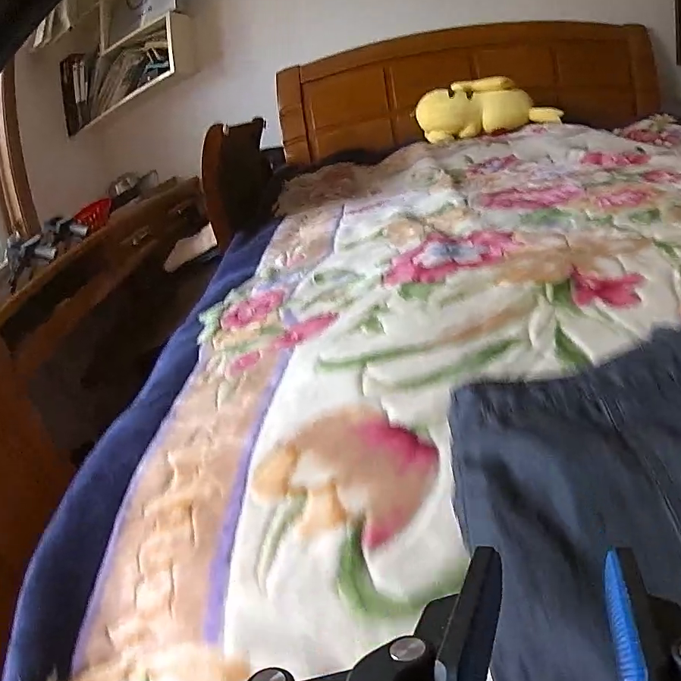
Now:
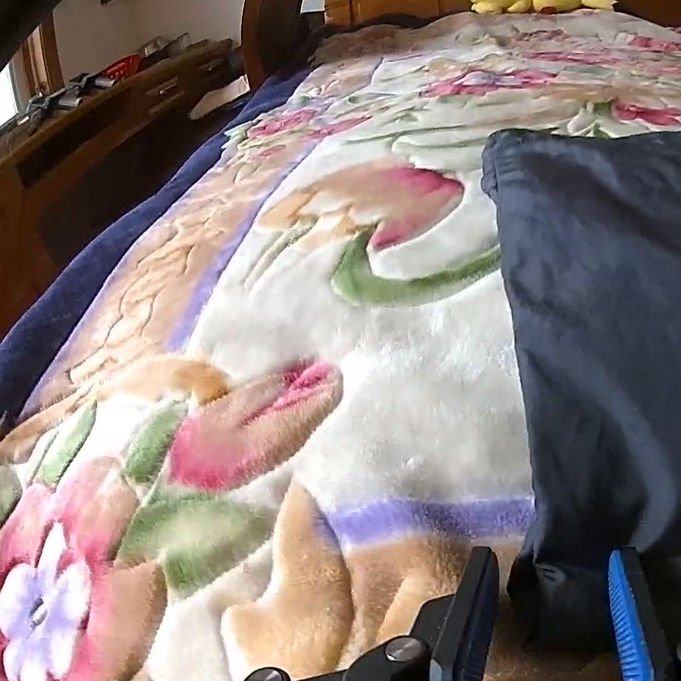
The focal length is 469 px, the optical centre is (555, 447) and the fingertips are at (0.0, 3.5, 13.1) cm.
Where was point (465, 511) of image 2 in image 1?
out of view
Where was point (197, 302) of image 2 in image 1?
[217, 589]
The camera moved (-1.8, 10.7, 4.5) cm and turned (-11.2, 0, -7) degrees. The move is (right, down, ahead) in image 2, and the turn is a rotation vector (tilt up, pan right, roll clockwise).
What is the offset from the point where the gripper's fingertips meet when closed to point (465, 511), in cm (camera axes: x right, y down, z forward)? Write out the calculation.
Match in image 1: out of view, so can't triangulate
Estimated depth ~ 13.9 cm
Right of the camera = (x - centre x) * depth / focal length = (465 - 555) * 13.9 / 469 = -2.7 cm
Down from the camera = (y - centre y) * depth / focal length = (511 - 447) * 13.9 / 469 = 1.9 cm
Offset = (right, down, depth) - fingertips = (-2.7, 1.9, 13.9) - (0.0, 3.5, 13.1) = (-2.7, -1.6, 0.8) cm
Between the fingers? maybe
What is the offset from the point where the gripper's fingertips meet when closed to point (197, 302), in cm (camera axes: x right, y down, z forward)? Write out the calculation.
Match in image 1: (217, 589)
Lens distortion: too large to triangulate
Estimated depth ~ 21.6 cm
Right of the camera ~ -22.0 cm
Down from the camera ~ -8.9 cm
Offset = (right, down, depth) - fingertips = (-22.0, -8.9, 21.6) - (0.0, 3.5, 13.1) = (-22.0, -12.4, 8.5) cm
Between the fingers? no
